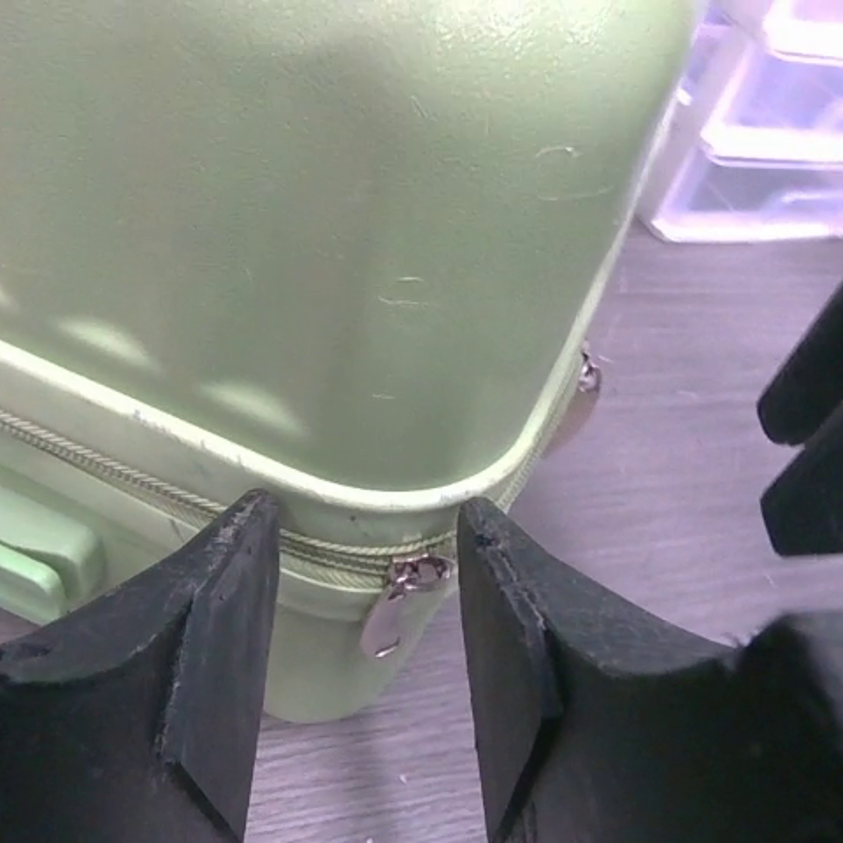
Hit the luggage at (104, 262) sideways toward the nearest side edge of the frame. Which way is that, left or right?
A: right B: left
B
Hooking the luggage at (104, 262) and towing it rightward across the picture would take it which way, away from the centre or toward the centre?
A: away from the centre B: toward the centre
B
